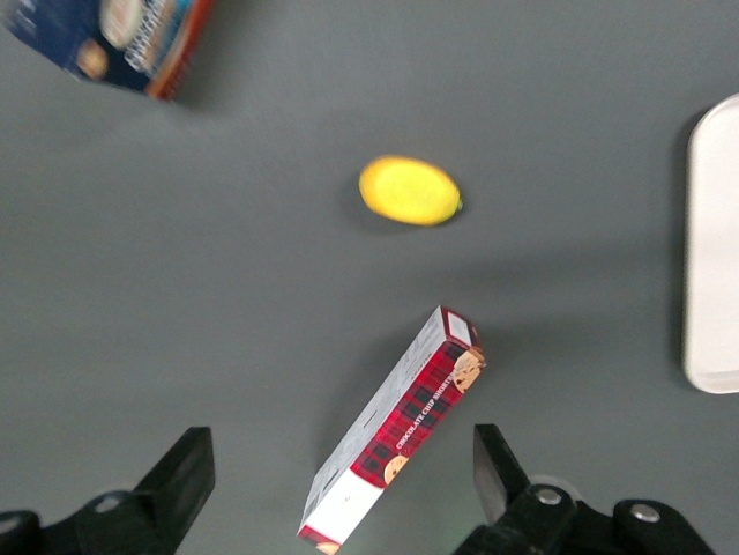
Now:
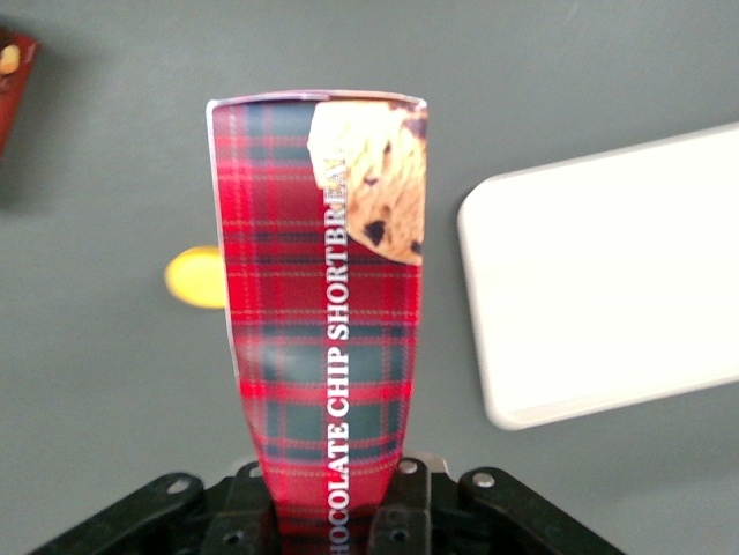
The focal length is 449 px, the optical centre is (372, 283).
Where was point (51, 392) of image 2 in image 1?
[213, 306]
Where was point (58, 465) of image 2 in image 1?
[208, 379]
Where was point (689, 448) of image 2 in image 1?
out of view
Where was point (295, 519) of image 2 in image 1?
moved
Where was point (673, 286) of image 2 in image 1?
out of view
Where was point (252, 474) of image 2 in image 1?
on the gripper
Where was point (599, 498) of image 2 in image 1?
out of view
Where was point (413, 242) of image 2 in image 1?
moved
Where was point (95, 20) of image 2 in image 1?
out of view
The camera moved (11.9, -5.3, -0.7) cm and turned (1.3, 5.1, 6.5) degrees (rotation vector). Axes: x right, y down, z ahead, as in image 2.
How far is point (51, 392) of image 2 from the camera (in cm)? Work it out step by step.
In image 1: (213, 306)
Lens distortion: small
With the camera's turn undone = (213, 306) rotated by (-1.3, -5.1, -6.5) degrees = (171, 338)
Disparity in x = 171 - 51 = 120 px
Pixels from centre = 171 - 372 = -201 px
Depth = (focal length * move right - pixels from centre * move ahead) / disparity = (449 * 11.9 - (-201) * (-0.7)) / 120 = (5343.1 - 140.7) / 120 = 5202.4 / 120 = 43.4 cm
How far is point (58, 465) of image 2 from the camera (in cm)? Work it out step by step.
In image 1: (208, 379)
Lens distortion: small
With the camera's turn undone = (208, 379) rotated by (-1.3, -5.1, -6.5) degrees = (173, 415)
Disparity in x = 173 - 58 = 115 px
Pixels from centre = 173 - 372 = -199 px
Depth = (focal length * move right - pixels from centre * move ahead) / disparity = (449 * 11.9 - (-199) * (-0.7)) / 115 = (5343.1 - 139.3) / 115 = 5203.8 / 115 = 45.3 cm
